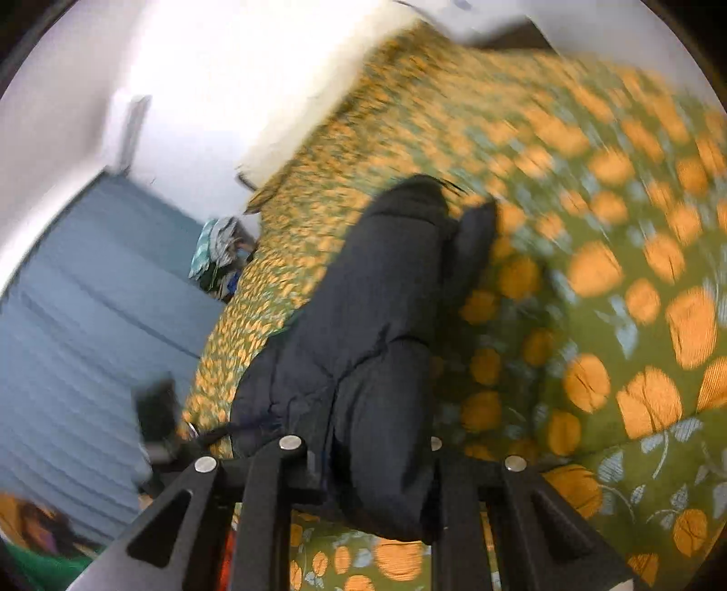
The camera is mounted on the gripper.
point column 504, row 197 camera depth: 26.8 centimeters
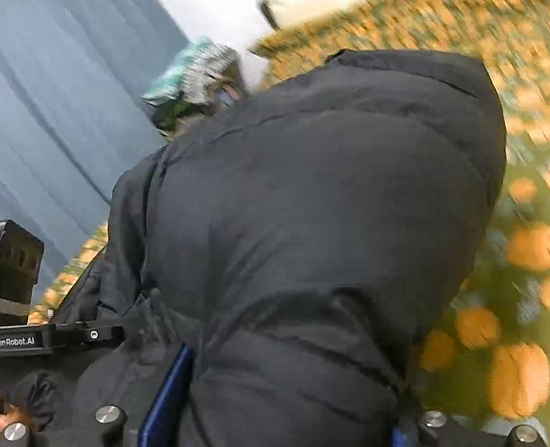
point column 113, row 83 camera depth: 174.3 centimeters
